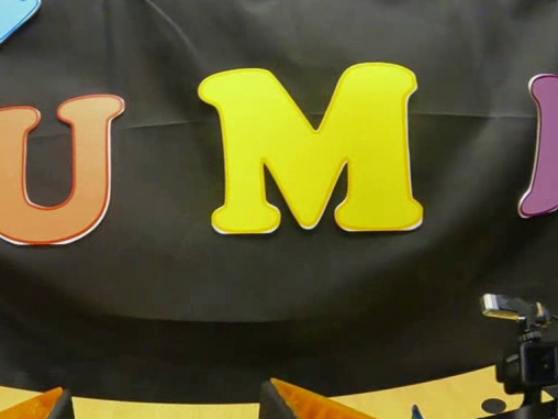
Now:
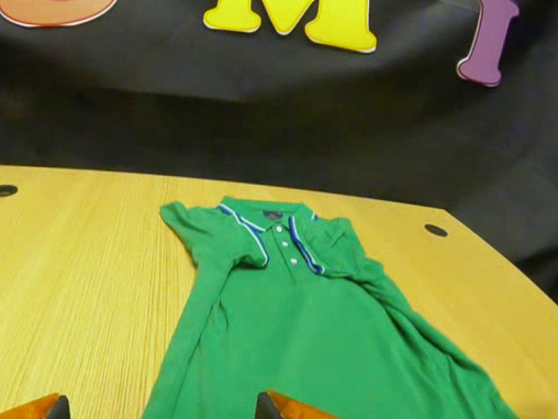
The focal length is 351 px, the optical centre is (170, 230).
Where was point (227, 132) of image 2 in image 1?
[260, 352]
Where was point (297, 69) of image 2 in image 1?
[331, 271]
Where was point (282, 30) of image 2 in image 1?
[308, 223]
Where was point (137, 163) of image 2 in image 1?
[164, 387]
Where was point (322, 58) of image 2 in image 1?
[360, 250]
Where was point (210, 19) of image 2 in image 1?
[219, 221]
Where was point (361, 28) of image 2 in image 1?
[404, 196]
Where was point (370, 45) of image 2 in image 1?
[416, 218]
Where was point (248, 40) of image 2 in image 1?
[269, 243]
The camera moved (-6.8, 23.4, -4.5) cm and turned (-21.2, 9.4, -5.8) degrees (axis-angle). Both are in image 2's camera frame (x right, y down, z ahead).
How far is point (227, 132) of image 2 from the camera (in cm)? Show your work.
Match in image 1: (260, 352)
Lens distortion: too large to triangulate
Estimated depth ≈ 63.3 cm
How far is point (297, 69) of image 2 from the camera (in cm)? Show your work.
Match in image 1: (331, 271)
Lens distortion: too large to triangulate
Estimated depth ≈ 55.4 cm
